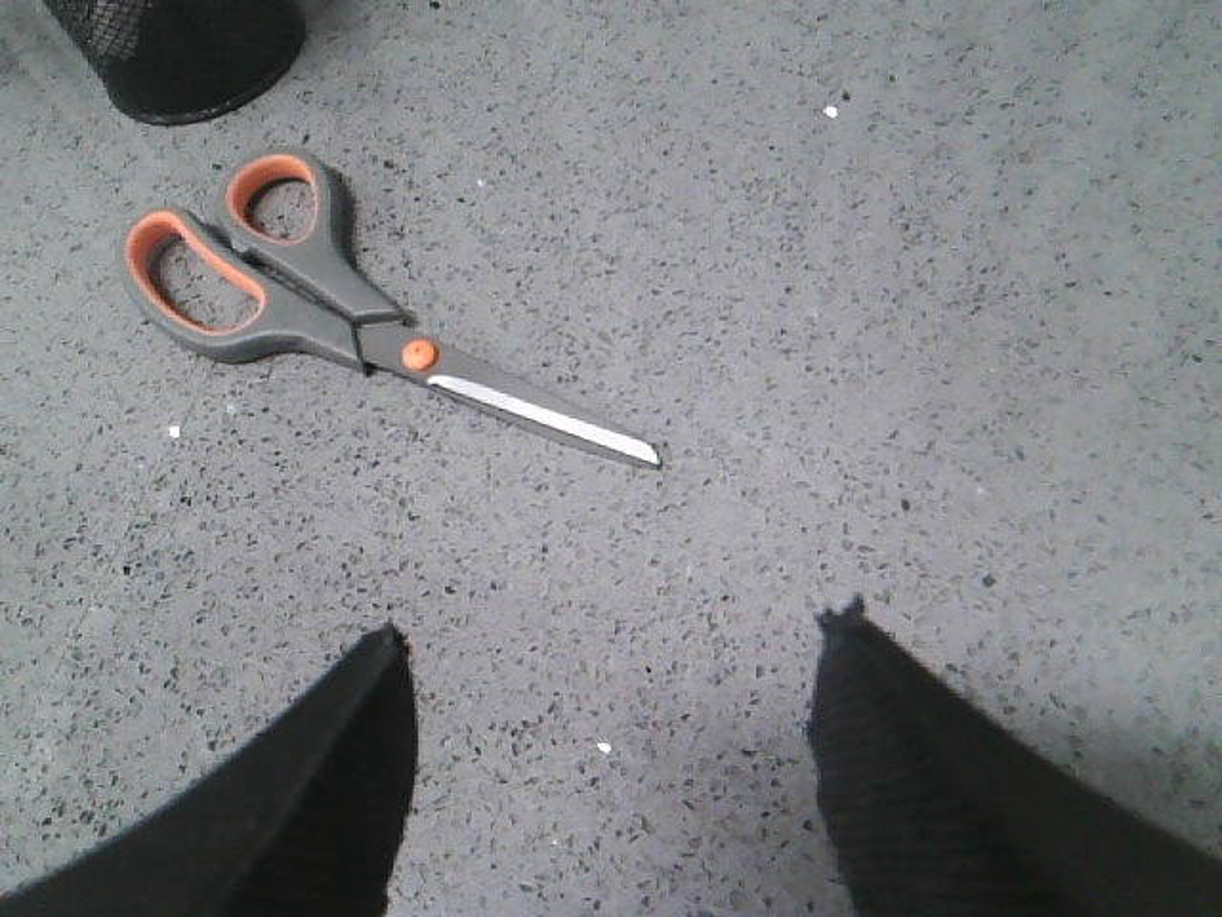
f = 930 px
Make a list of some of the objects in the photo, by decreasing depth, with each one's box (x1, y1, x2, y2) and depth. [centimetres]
black mesh pen holder: [44, 0, 306, 124], 35.9 cm
gray and orange scissors: [122, 149, 661, 468], 30.3 cm

